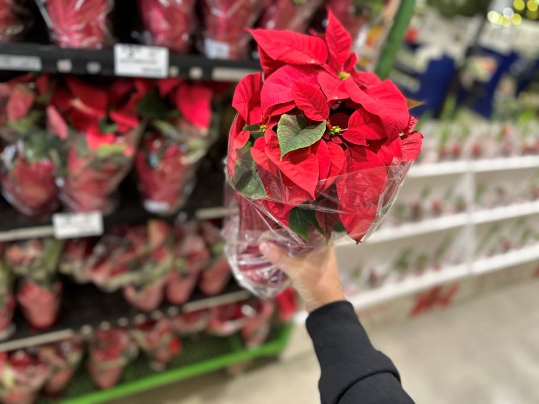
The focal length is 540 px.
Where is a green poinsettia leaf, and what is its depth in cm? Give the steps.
Location: (248, 178)
Endpoints: (242, 156), (255, 198)
Size in pixels = sqrt((255 - 242)**2 + (198 - 156)**2) = 44 px
True size ~ 5.8 cm
Distance from the camera = focal length * true size / size in pixels = 540 * 5.8 / 44 = 71.2 cm
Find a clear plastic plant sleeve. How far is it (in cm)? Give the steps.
Location: (298, 212)
Endpoints: (225, 234), (402, 181)
Size in pixels = sqrt((402 - 225)**2 + (234 - 181)**2) = 185 px
True size ~ 24.2 cm
Distance from the camera = focal length * true size / size in pixels = 540 * 24.2 / 185 = 70.6 cm
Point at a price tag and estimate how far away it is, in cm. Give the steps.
Location: (140, 61)
Endpoints: (114, 58), (168, 64)
Size in pixels = sqrt((168 - 114)**2 + (64 - 58)**2) = 54 px
True size ~ 9.5 cm
Distance from the camera = focal length * true size / size in pixels = 540 * 9.5 / 54 = 95.0 cm
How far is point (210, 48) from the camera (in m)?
1.052
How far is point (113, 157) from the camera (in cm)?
103.3
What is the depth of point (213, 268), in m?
1.402
